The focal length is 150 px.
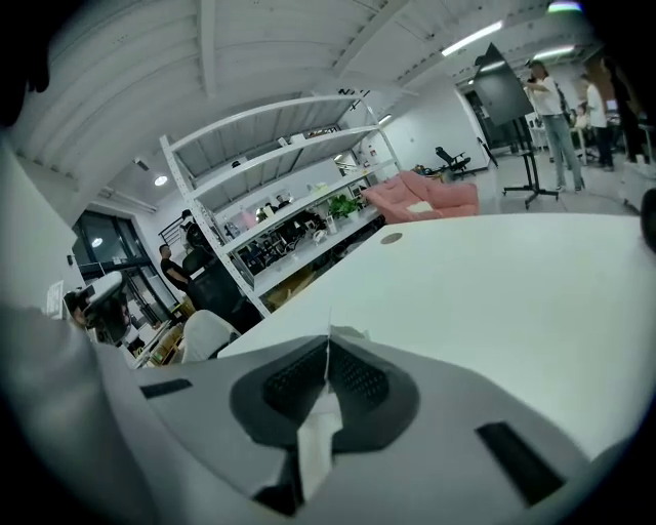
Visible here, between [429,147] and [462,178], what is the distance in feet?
4.510

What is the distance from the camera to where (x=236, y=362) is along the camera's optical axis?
0.062m

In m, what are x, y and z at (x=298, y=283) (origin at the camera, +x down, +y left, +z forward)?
(0.213, 0.251, 1.282)

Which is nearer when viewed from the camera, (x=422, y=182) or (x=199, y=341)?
(x=199, y=341)

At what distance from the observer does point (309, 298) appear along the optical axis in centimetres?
32.4

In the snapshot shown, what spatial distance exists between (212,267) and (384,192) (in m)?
1.626

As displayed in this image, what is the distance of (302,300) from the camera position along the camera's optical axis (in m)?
0.329

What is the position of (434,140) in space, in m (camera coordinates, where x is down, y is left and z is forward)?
(-3.258, -2.928, 3.161)

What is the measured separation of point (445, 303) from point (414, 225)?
0.923ft

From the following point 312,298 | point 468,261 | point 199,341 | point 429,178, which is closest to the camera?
point 468,261

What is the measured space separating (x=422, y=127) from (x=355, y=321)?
540.9 cm

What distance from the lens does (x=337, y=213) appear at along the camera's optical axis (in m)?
1.390

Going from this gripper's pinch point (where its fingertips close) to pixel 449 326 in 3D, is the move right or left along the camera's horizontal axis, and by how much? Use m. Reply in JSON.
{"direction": "right", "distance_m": 0.130}

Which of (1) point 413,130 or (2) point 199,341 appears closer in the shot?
(2) point 199,341

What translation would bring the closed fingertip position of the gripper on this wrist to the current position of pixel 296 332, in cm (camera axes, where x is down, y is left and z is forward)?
(7.2, 4.6, 13.6)

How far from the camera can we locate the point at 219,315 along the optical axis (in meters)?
1.216

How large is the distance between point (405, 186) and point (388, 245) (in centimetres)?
123.6

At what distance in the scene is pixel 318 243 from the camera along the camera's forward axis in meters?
1.293

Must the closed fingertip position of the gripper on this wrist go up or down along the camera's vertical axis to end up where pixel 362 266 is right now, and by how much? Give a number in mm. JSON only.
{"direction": "up", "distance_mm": 36}

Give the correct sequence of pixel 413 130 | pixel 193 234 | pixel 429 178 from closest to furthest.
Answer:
pixel 429 178
pixel 193 234
pixel 413 130

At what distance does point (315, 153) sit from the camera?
4.474 feet

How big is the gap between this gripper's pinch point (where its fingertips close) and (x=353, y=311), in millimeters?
130

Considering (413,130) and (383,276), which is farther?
(413,130)

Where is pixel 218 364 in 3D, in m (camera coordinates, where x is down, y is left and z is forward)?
(0.053, 0.055, 0.059)

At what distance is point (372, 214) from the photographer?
136.1 centimetres

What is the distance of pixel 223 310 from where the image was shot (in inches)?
48.09

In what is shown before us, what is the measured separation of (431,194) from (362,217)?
0.638 metres
